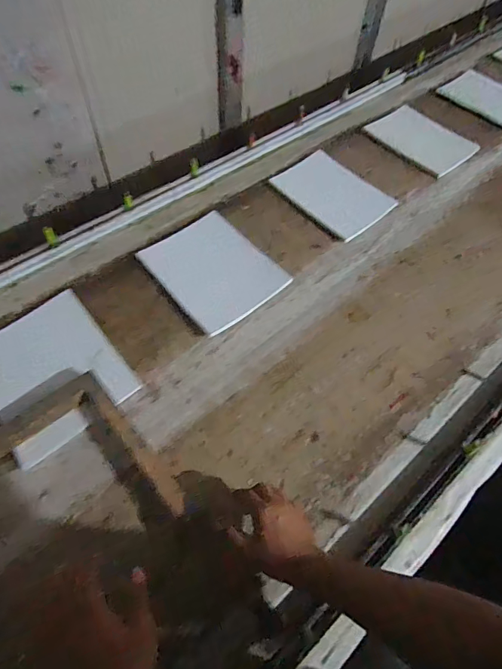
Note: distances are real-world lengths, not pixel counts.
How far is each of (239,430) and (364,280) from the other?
1.437 ft

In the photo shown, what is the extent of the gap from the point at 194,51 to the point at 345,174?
620 mm

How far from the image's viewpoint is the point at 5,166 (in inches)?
41.67

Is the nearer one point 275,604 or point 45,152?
point 275,604

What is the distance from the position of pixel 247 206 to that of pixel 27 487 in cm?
72.2

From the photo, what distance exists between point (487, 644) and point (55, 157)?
4.217 feet

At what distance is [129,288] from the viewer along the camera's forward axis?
2.825ft

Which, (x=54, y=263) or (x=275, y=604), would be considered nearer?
(x=275, y=604)

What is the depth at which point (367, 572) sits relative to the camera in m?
0.483

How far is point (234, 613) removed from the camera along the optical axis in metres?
0.550

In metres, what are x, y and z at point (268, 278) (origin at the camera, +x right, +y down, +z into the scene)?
(0.038, -0.121, 0.895)

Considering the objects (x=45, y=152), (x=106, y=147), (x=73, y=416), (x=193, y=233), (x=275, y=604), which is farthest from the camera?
(x=106, y=147)

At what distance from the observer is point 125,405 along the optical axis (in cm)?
74.0

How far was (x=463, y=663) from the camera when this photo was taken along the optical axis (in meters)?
0.395

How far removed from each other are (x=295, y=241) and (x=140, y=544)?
66.5 cm

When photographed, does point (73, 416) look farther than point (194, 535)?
Yes

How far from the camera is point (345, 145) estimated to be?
4.071 feet

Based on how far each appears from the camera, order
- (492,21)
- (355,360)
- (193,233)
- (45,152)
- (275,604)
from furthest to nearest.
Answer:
1. (492,21)
2. (45,152)
3. (193,233)
4. (355,360)
5. (275,604)

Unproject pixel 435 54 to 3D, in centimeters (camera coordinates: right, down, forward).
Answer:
(57.8, -87.4, 130.3)

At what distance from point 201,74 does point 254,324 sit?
87.8 cm

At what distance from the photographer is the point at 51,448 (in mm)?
679

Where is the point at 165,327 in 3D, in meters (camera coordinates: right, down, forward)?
(-0.171, -0.015, 0.830)

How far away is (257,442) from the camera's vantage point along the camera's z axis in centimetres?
70.9
